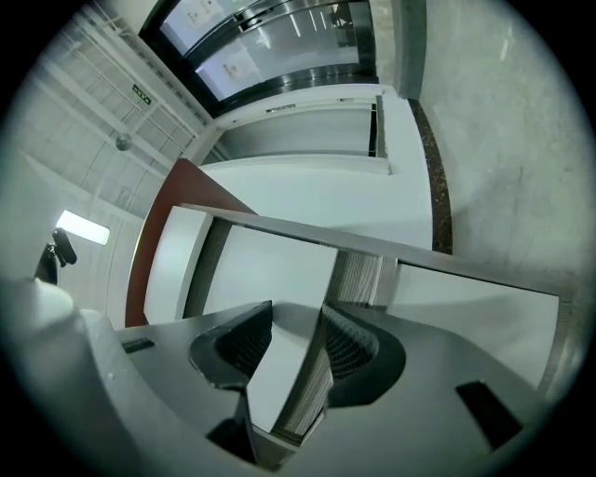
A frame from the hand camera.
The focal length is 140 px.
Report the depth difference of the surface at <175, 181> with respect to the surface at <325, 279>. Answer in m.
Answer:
0.098 m
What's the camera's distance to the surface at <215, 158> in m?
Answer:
2.042 m
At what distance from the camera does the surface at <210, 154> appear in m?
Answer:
1.937 m
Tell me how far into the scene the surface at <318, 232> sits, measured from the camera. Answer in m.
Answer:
0.114 m
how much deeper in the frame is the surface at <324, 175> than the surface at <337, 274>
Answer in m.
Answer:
0.522 m
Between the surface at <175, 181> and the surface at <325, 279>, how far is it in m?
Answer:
0.301 m
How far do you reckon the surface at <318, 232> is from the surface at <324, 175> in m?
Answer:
0.594 m
